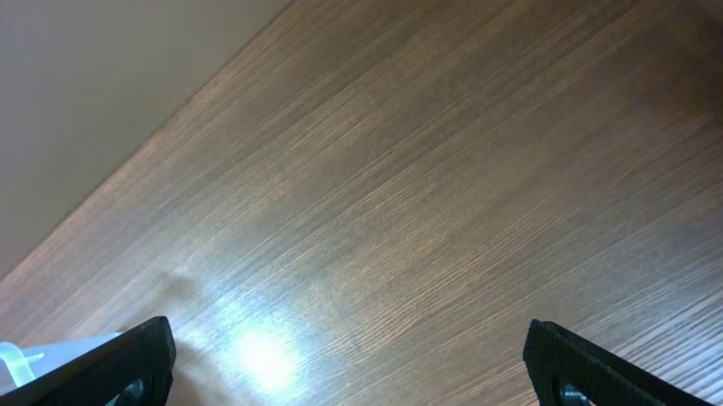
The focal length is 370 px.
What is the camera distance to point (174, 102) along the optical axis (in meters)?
0.47

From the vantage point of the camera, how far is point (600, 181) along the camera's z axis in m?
0.35

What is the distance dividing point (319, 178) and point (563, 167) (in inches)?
9.96

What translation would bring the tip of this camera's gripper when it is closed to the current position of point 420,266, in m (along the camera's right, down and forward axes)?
(0.066, 0.033, 0.289)

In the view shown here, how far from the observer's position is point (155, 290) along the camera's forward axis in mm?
468

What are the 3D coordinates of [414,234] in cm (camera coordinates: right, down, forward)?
(5.9, 3.4, 38.8)

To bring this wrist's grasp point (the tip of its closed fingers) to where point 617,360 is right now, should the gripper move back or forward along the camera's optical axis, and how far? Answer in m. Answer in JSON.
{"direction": "back", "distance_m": 0.026}

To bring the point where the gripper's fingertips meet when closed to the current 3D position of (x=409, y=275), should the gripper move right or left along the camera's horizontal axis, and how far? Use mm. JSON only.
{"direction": "right", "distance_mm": 54}

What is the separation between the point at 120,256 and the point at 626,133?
60.6cm

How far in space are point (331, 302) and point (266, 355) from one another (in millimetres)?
103

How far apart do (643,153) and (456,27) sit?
0.22 m

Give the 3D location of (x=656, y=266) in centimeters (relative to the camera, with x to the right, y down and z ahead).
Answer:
(27.1, 5.9, 32.9)

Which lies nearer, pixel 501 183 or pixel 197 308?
pixel 501 183

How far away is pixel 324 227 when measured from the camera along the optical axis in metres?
0.41

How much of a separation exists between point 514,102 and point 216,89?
356mm

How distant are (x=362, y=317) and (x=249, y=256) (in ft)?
0.50

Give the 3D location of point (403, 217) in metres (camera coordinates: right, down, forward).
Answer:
(0.049, 0.016, 0.392)

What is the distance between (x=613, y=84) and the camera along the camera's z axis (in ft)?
1.14

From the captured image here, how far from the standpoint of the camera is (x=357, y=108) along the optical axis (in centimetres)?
41.5

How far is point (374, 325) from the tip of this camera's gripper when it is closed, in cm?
31.3

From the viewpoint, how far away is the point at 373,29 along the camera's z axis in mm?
417

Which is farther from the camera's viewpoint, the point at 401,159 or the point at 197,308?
the point at 197,308

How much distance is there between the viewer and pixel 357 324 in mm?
397

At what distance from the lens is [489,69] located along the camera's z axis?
38.0 cm
